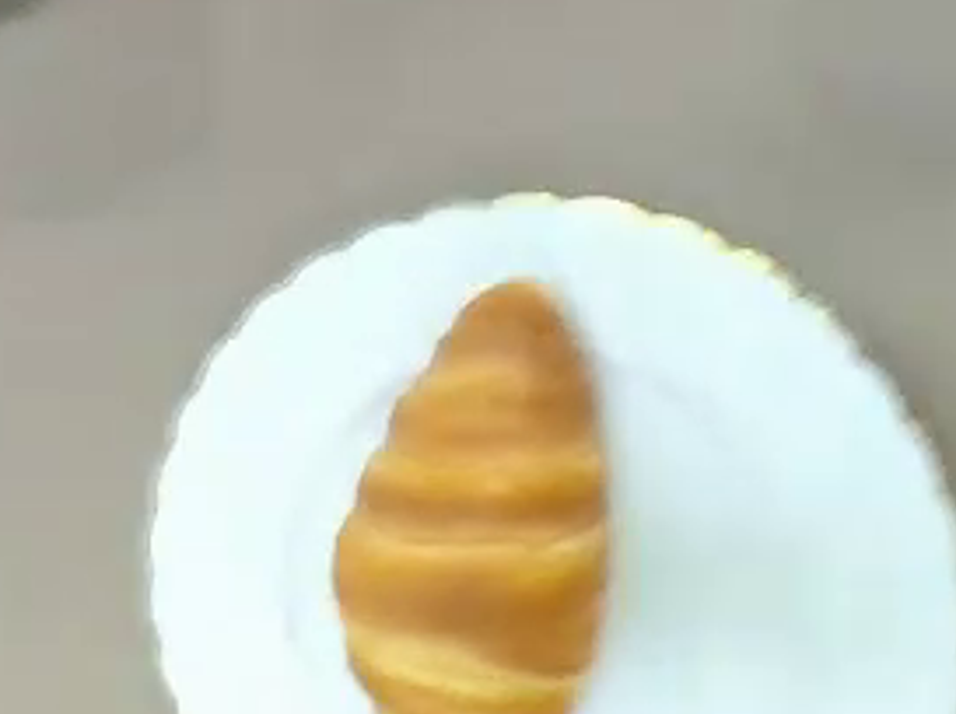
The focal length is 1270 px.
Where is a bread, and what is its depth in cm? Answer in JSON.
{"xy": [474, 544], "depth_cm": 29.2}
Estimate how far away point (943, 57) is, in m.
0.274
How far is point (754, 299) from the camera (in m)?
0.288
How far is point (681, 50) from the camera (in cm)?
29.1
